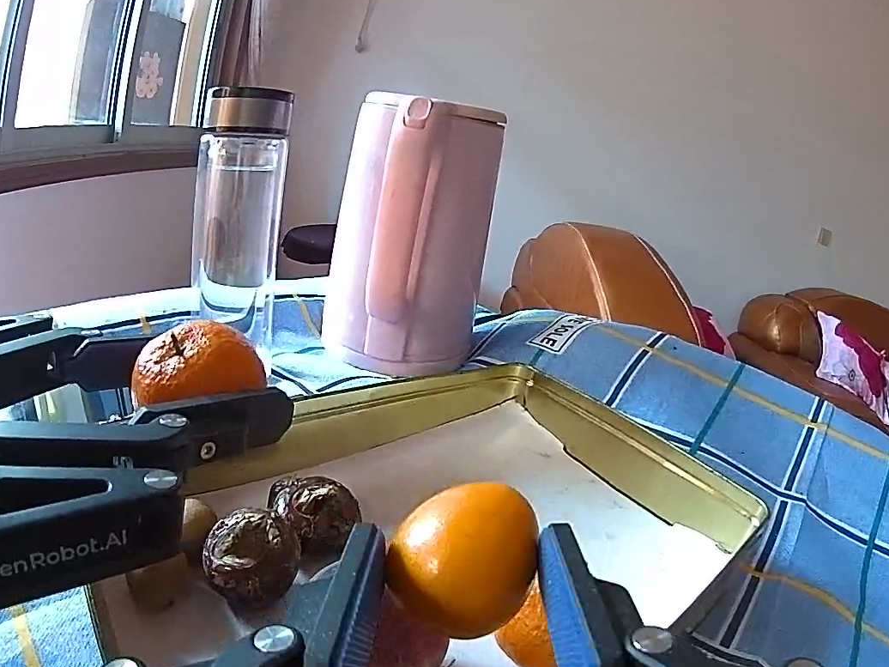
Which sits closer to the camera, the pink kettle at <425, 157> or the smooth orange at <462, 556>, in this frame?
The smooth orange
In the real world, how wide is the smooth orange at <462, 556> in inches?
1.3 inches
